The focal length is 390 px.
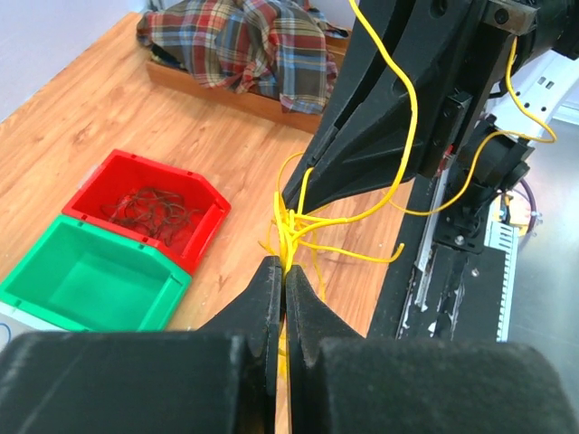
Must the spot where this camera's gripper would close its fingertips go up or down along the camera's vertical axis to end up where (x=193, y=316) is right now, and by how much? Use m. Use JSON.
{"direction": "down", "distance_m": 0.108}

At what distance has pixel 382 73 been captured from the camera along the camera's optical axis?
0.188 metres

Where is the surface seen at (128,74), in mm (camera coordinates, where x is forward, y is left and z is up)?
(760, 315, 279)

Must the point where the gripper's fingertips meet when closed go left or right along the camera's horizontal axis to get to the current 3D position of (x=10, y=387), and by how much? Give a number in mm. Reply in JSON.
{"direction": "left", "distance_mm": 21}

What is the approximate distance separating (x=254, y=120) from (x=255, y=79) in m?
0.087

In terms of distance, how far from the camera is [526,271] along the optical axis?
54.9 centimetres

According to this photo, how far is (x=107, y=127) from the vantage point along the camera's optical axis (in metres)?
0.682

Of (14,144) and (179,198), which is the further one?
(14,144)

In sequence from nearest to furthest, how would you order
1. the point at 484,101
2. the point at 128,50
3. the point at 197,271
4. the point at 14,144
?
1. the point at 484,101
2. the point at 197,271
3. the point at 14,144
4. the point at 128,50

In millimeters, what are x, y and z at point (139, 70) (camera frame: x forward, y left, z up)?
(767, 296, 288)

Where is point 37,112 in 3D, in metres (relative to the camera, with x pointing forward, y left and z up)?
(0.695, 0.455, 0.188)

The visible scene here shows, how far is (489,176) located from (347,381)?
0.537m

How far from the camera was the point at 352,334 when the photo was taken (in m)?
0.081

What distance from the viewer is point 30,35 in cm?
67.8

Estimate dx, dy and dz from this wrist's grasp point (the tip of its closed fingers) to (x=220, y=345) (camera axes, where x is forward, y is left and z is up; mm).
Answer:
(-114, 4, 8)

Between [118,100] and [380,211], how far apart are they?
513mm

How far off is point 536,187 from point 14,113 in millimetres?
911

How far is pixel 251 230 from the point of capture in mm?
576

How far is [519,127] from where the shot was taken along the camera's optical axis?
470mm

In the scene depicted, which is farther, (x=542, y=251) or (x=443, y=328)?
(x=542, y=251)

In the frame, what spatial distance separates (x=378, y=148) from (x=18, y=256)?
553 mm

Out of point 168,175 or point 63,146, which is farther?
point 63,146

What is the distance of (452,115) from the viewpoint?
19.2 centimetres

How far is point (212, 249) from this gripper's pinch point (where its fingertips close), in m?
0.423

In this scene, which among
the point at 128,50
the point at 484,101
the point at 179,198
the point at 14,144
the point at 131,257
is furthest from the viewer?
the point at 128,50

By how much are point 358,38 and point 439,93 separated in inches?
1.82

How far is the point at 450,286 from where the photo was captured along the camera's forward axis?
535 millimetres
